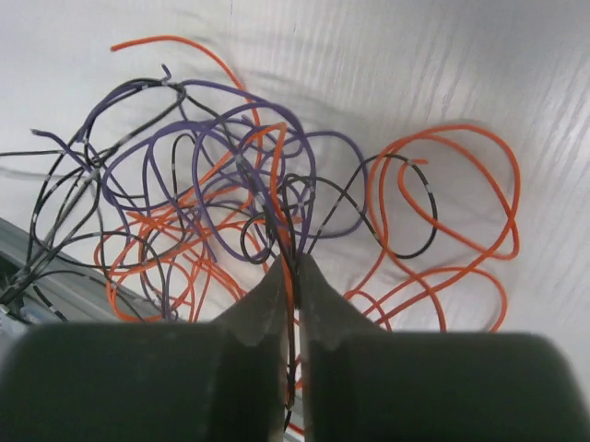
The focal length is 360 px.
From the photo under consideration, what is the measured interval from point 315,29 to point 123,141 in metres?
0.136

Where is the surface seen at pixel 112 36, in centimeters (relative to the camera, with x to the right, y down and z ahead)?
(-11.0, -10.9, 21.0)

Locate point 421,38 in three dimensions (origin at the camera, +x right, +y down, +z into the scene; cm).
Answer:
(5.0, -7.4, 14.5)

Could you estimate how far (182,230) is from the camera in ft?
0.728

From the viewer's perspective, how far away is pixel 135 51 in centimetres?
20.6

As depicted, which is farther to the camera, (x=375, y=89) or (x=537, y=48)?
(x=375, y=89)

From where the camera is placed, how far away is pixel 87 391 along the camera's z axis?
0.030 m

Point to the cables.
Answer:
(240,183)

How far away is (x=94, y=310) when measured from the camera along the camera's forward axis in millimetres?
313

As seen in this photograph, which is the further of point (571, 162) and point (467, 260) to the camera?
point (467, 260)

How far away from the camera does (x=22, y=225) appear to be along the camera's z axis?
12.54 inches

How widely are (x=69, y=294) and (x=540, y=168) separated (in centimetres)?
36.4

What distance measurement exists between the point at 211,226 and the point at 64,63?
0.494 ft

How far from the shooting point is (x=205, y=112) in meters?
0.197

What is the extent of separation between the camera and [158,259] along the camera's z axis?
0.751ft

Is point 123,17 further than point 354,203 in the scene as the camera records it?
Yes

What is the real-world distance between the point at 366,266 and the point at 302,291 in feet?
0.282

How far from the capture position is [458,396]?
3.0 centimetres
